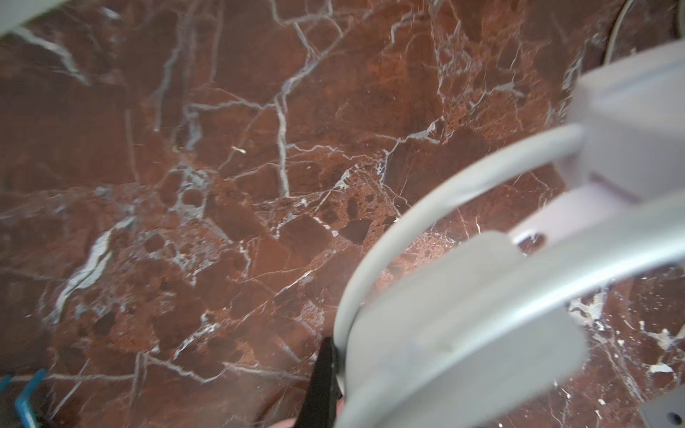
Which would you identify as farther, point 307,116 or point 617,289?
point 617,289

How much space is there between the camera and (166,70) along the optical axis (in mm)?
207

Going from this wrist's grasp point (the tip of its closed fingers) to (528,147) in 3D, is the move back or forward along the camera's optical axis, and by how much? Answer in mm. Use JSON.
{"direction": "back", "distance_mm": 30}

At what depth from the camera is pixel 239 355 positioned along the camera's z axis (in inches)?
9.47

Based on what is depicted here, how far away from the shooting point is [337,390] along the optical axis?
2.66 inches

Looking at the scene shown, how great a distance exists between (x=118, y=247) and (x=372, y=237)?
0.24 meters

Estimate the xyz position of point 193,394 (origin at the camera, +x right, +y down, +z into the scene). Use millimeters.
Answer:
(-149, 171, 243)

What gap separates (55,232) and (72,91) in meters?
0.12

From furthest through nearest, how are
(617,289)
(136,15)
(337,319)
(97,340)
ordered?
1. (617,289)
2. (97,340)
3. (136,15)
4. (337,319)

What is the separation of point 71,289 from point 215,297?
13.1 cm

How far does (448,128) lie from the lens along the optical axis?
8.87 inches

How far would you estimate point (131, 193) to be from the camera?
21.7 cm

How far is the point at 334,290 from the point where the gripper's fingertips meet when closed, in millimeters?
145

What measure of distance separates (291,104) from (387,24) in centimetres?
10.7

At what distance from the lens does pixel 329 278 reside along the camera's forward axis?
23.6cm

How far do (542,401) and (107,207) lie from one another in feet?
1.57

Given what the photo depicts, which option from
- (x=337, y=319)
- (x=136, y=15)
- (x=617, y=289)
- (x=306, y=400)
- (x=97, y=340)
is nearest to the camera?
(x=306, y=400)

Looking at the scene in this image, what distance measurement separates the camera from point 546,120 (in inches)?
9.03

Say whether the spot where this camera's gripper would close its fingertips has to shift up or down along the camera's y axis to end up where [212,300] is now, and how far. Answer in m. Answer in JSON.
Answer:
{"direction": "down", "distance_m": 0.028}

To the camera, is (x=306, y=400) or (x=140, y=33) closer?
(x=306, y=400)

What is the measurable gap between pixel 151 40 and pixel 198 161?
0.327 ft

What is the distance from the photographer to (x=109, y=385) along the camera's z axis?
0.777 ft

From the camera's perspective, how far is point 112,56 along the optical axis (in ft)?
0.67

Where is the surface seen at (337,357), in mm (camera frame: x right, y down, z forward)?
(-1, 45, 80)

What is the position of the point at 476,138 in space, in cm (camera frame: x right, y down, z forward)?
(12.8, -6.6, 22.8)

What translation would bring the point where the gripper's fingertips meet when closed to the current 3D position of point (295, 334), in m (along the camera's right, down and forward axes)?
(-0.045, 0.062, 0.147)

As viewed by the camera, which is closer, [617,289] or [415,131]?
[415,131]
